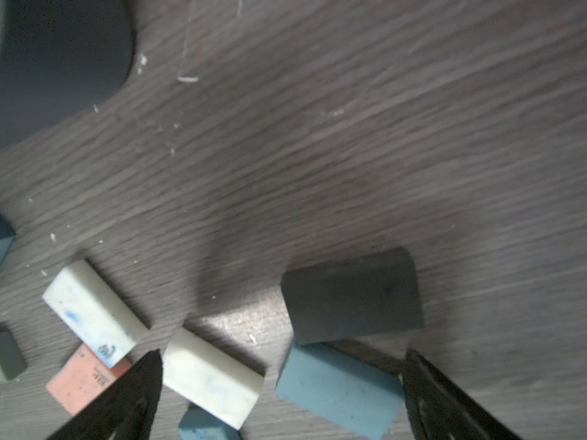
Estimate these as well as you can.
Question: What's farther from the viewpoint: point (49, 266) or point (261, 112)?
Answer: point (49, 266)

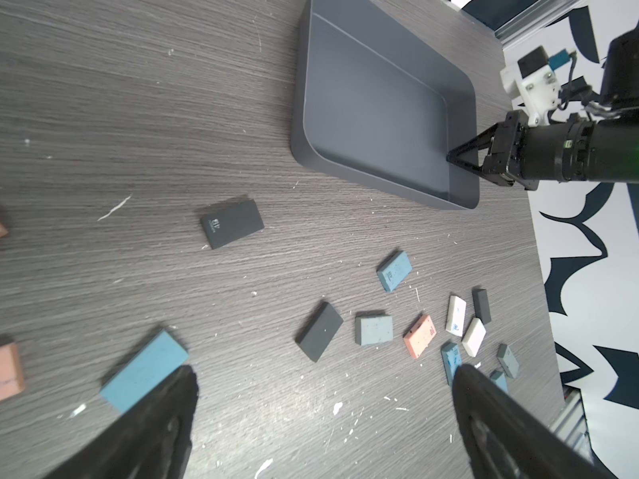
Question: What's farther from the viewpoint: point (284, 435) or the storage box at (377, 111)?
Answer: the storage box at (377, 111)

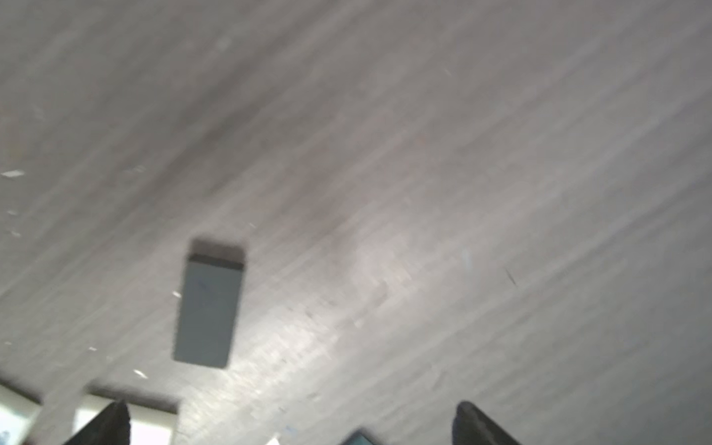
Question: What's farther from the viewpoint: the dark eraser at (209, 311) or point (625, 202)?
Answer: point (625, 202)

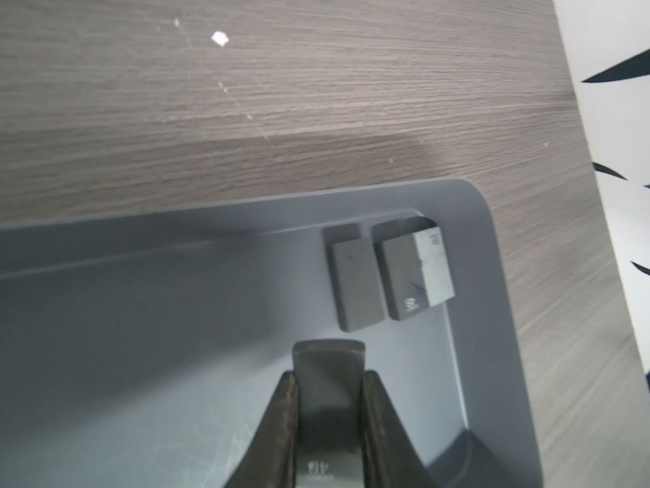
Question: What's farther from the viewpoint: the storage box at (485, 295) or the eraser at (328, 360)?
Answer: the storage box

